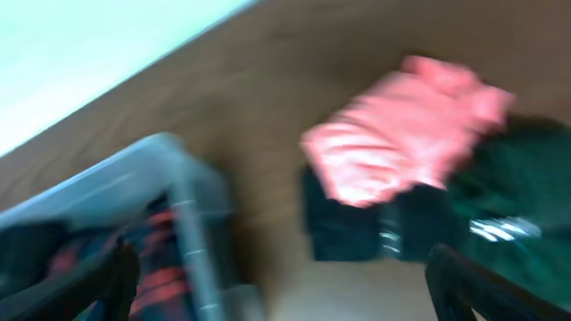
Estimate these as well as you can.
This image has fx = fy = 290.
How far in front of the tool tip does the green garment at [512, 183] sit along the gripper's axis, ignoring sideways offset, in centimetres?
16 centimetres

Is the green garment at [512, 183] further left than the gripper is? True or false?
false

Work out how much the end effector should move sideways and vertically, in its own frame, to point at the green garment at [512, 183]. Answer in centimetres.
21 centimetres right; 6 centimetres down

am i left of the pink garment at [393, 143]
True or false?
true

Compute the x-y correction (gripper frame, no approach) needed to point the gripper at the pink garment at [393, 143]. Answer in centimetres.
13 centimetres right; 5 centimetres down

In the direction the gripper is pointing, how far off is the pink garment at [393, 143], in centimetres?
24 centimetres

